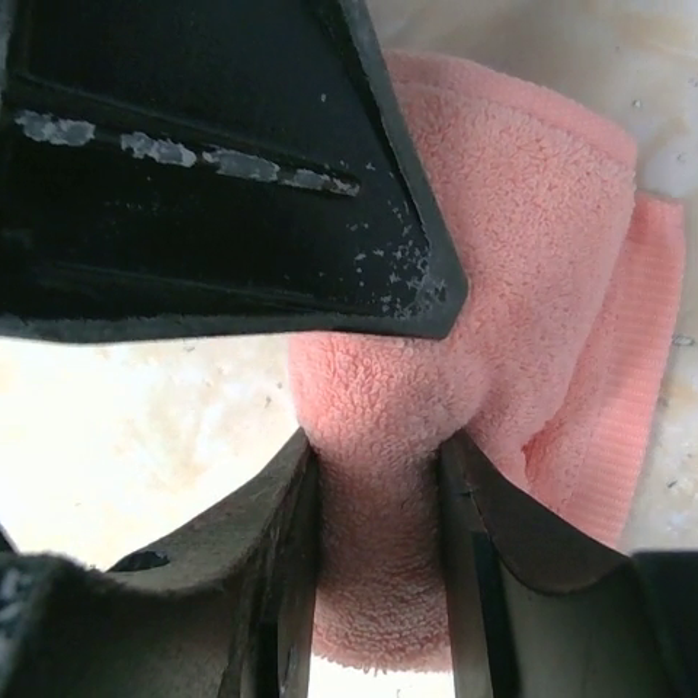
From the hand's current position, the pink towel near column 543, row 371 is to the right.
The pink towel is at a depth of 14 cm.
